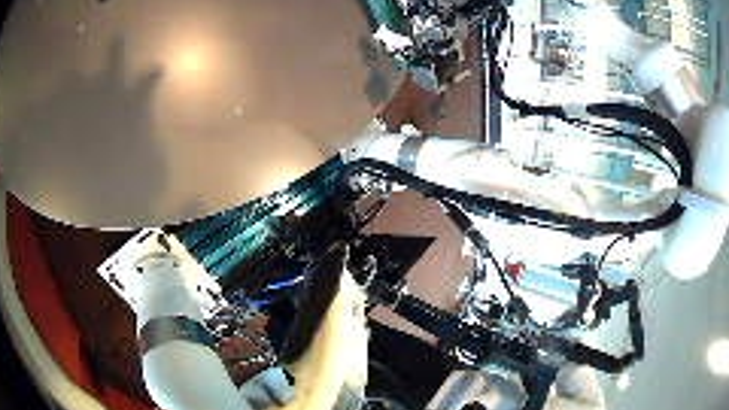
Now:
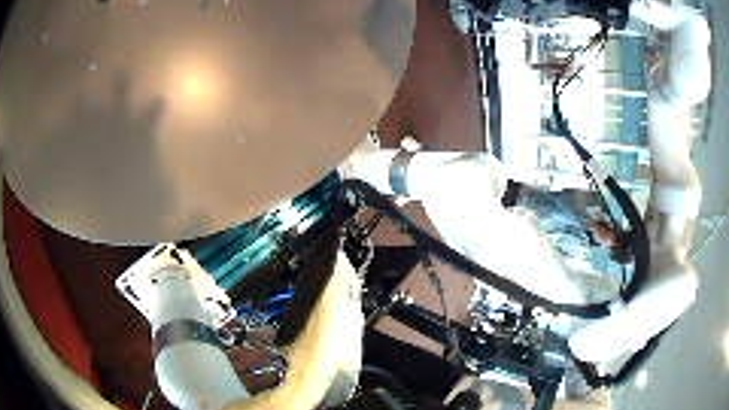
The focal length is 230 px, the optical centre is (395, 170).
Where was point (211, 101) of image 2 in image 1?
[208, 75]
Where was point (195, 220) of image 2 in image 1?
[189, 200]
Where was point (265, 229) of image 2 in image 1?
[261, 214]
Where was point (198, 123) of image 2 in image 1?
[195, 97]
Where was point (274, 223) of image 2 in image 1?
[270, 208]
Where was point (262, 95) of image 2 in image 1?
[264, 66]
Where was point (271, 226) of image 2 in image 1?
[267, 211]
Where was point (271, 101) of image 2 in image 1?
[274, 73]
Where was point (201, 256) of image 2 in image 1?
[191, 242]
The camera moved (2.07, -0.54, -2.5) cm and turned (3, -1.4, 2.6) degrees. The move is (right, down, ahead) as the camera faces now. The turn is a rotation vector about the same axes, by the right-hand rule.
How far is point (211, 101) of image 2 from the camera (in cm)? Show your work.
In image 1: (208, 75)
Lens distortion: too large to triangulate
Estimated depth ≈ 22.5 cm
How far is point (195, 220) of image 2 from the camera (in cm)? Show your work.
In image 1: (189, 200)
Lens distortion: too large to triangulate
Estimated depth ≈ 22.4 cm
